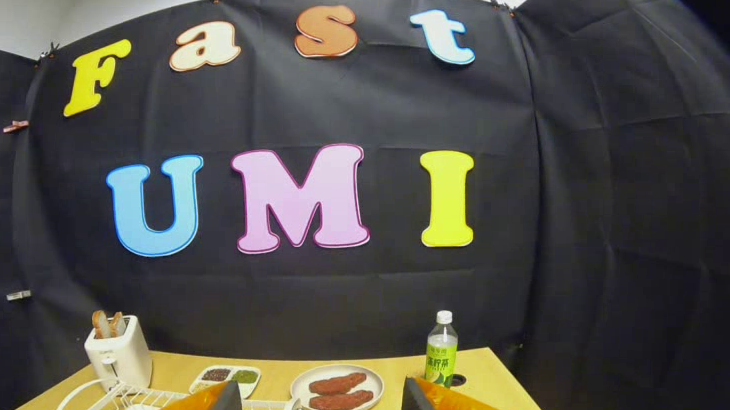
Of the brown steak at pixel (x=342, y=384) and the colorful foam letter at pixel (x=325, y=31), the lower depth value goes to the brown steak.
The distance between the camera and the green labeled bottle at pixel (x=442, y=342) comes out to 58.1 cm.
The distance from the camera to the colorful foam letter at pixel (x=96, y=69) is 77.6 cm.
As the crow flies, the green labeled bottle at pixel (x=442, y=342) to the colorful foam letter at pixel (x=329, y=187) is 52.5 cm.
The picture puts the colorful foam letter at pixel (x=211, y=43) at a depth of 78.5 cm.
